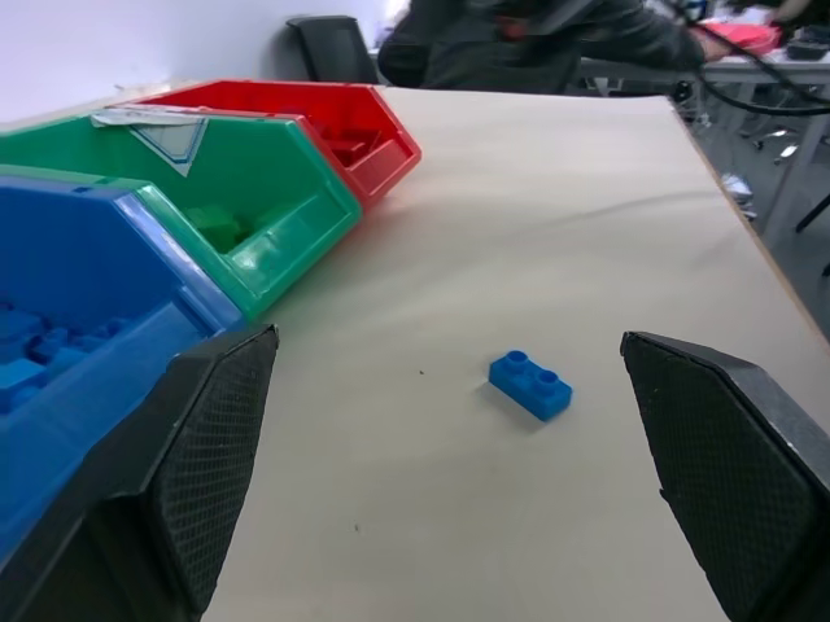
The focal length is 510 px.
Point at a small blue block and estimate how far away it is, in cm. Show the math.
Pixel: (534, 388)
Opposite edges: (499, 360), (564, 409)
Size in pixels = sqrt((564 - 499)^2 + (409 - 360)^2) = 81 px
Actual size: about 3.1 cm
Depth = focal length * actual size / size in pixels = 510 * 3.1 / 81 = 19.5 cm
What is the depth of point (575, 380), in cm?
20.8
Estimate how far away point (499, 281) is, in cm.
27.3
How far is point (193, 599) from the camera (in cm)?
6.4
